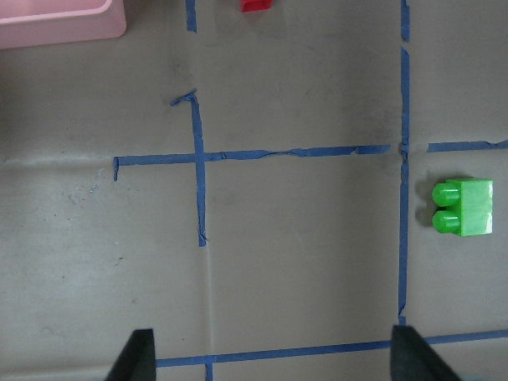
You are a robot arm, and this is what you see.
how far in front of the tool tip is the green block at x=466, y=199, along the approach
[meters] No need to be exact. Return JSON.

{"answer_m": 0.28}

